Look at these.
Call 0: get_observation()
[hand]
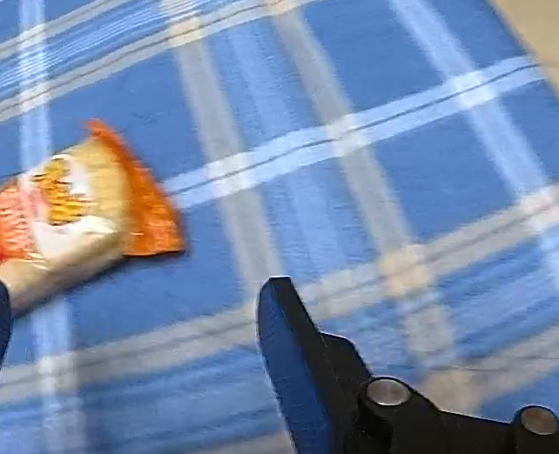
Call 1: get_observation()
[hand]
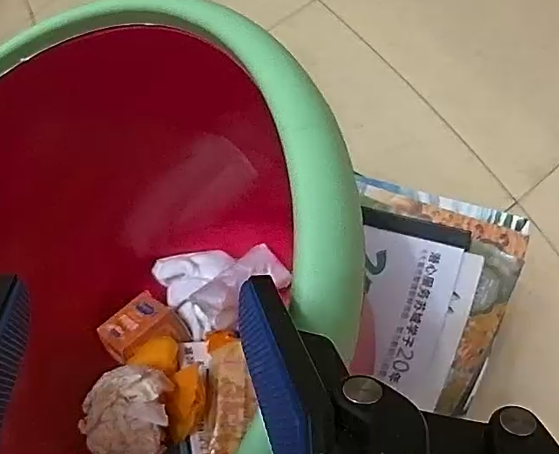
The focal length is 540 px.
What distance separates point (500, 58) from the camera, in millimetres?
757
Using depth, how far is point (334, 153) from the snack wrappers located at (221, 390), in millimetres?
235
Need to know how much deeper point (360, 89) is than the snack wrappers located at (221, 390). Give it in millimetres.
466
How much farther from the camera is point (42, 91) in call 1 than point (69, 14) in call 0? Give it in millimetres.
32
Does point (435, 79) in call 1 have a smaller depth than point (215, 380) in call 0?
No
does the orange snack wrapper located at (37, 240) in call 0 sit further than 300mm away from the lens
No
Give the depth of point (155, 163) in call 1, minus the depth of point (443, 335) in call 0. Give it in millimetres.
171
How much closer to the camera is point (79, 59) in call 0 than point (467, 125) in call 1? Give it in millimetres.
532
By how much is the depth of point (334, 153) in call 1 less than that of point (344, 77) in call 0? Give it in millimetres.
37
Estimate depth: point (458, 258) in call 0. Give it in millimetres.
147
